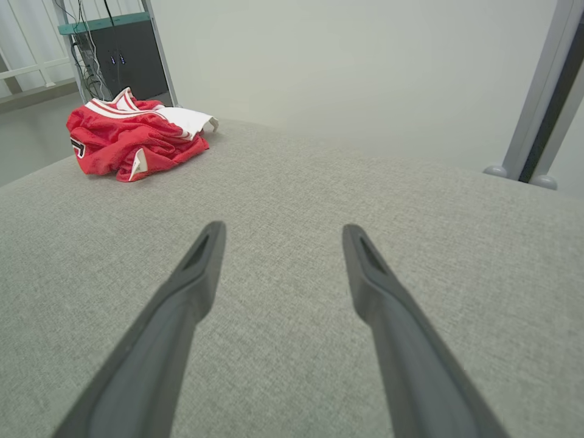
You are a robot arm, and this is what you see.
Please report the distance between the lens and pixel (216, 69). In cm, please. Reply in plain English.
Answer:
The distance between the lens and pixel (216, 69) is 84.6cm.
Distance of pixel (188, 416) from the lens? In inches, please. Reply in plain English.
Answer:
Seen from the camera, pixel (188, 416) lies at a depth of 5.5in.
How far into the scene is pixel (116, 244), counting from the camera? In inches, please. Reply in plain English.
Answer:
In camera coordinates, pixel (116, 244) has a depth of 9.6in.
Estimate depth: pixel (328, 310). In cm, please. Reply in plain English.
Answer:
The range from the camera to pixel (328, 310) is 17.6cm.
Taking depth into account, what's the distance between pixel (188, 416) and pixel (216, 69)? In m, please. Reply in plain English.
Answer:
The distance from pixel (188, 416) to pixel (216, 69) is 0.897m.
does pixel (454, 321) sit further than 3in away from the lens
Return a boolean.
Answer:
true
